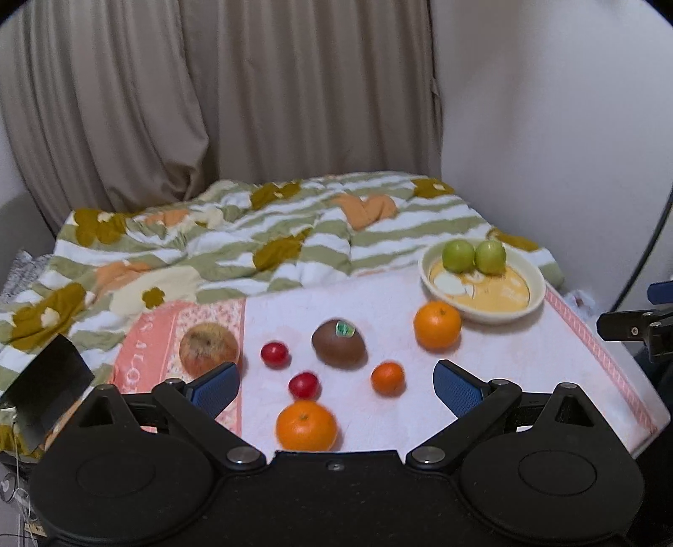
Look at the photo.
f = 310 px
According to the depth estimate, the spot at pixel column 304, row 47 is 1.082m from the camera.
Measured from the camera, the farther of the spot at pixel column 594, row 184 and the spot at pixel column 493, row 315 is the spot at pixel column 594, row 184.
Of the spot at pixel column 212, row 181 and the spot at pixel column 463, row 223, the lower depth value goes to the spot at pixel column 463, row 223.
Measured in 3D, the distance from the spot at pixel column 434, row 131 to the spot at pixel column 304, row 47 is 0.738m.
